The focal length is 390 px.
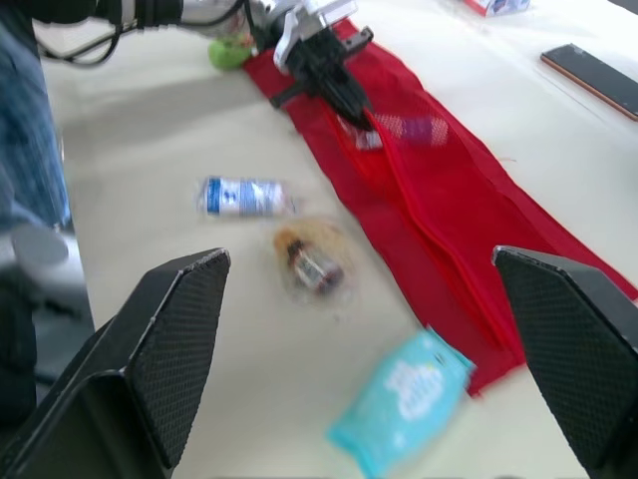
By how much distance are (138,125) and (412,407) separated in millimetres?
363

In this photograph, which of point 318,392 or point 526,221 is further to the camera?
point 526,221

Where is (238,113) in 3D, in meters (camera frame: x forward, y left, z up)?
(0.414, 0.088, 0.136)

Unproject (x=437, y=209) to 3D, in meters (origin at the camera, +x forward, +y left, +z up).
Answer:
(0.341, -0.103, 0.028)

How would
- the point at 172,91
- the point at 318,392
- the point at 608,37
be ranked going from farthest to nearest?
1. the point at 608,37
2. the point at 172,91
3. the point at 318,392

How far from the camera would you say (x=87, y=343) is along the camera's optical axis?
62 mm

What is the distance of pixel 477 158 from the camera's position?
0.382 m

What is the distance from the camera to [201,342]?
3.22 inches

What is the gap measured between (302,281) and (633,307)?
0.806ft

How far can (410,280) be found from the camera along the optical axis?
301mm

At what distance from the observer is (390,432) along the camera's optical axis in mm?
226

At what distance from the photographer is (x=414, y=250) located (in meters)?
0.316

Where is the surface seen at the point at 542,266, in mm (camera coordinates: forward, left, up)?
(80, -46, -5)

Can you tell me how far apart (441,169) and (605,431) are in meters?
0.330

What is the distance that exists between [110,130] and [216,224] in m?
0.167

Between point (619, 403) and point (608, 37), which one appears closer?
point (619, 403)

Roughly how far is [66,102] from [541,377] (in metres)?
0.486

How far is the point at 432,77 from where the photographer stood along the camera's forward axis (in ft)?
1.549

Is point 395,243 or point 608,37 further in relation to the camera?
point 608,37

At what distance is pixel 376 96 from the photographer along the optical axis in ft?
1.412

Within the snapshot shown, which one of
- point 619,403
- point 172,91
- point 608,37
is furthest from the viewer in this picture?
point 608,37

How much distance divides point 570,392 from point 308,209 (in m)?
0.285

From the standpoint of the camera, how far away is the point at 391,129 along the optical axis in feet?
1.252
